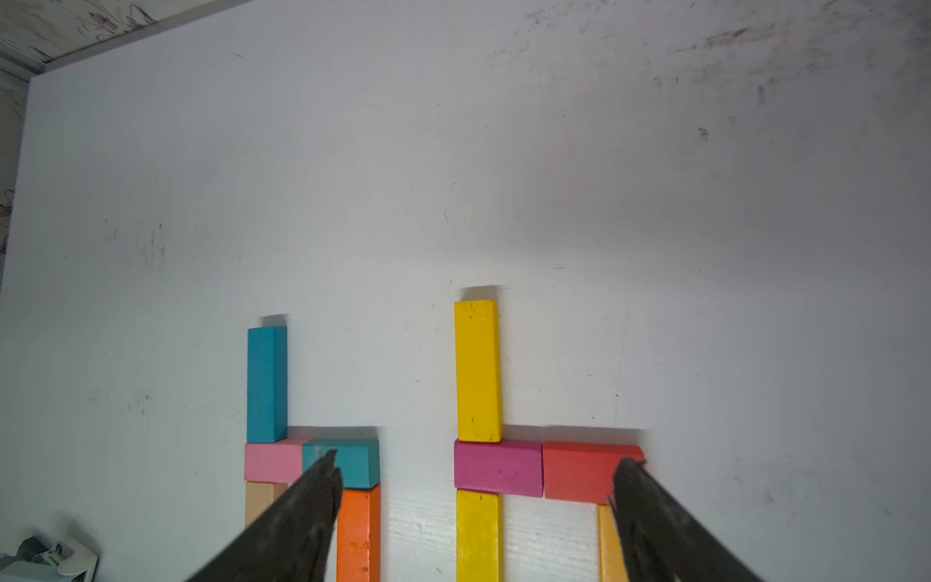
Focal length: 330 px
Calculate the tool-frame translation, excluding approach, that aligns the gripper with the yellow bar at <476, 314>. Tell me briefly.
You'd move 0.3 centimeters right and 2.9 centimeters down.

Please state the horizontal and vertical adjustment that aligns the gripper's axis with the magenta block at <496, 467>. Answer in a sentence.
It's 1.6 centimeters right and 10.8 centimeters down in the gripper's frame.

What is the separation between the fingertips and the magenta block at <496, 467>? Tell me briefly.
It's 13.8 centimeters.

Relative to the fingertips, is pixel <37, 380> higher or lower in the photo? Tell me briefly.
Pixel <37, 380> is higher in the photo.

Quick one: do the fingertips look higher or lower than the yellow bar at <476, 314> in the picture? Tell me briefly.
The fingertips are lower in the picture.

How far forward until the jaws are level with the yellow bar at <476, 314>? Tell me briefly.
13.8 centimeters from the fingertips.

